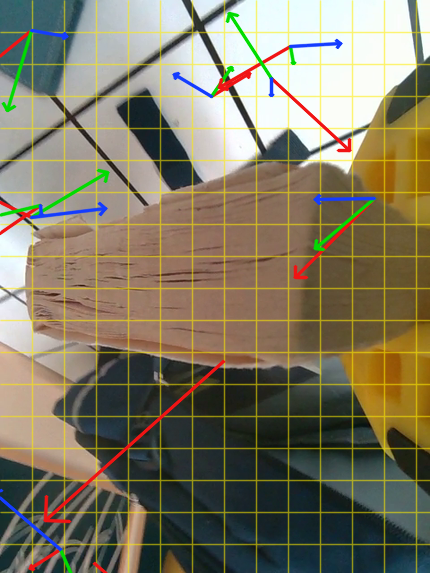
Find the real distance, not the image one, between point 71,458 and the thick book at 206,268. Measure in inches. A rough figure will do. 23
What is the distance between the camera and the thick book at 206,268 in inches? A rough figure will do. 2
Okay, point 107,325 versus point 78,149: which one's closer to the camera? point 107,325
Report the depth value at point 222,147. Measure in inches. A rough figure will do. 10
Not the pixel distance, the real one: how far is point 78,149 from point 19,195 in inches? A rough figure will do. 3
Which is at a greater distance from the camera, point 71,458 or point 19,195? point 71,458
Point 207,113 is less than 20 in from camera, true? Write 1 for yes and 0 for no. 1
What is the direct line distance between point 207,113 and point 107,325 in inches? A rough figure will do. 8
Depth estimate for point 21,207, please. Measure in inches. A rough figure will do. 11
